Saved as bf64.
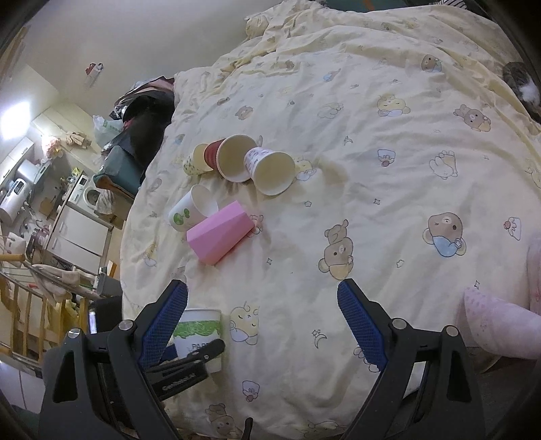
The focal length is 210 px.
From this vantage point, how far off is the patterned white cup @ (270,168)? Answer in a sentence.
Its depth is about 29.7 centimetres.
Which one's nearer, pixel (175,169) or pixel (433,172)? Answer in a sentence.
Pretty sure it's pixel (433,172).
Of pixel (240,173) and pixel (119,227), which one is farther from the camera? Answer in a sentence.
It would be pixel (119,227).
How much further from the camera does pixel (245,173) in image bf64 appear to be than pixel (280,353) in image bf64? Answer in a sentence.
Pixel (245,173) in image bf64 is farther by 16.3 centimetres.
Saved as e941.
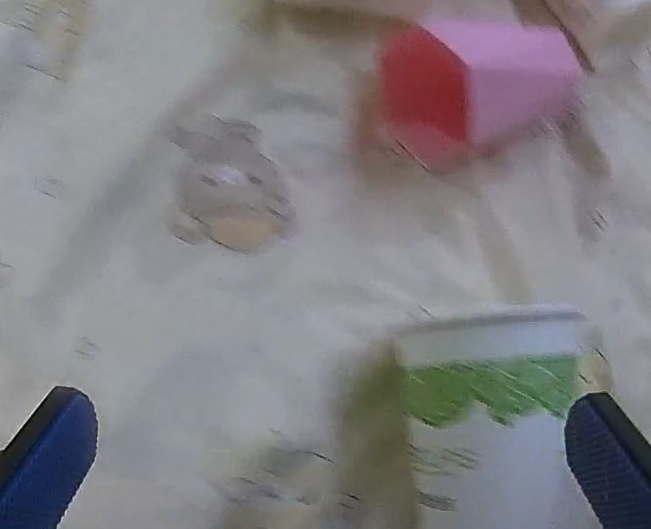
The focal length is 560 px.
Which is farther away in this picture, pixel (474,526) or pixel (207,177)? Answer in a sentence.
The farther one is pixel (207,177).
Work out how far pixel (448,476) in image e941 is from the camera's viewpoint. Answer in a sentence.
It's about 16.6 centimetres away.
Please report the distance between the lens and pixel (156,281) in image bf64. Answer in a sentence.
It's 38.9 centimetres away.
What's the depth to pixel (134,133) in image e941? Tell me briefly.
Close to 23.9 centimetres.
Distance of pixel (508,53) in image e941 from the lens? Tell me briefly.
Estimated at 22.8 centimetres.
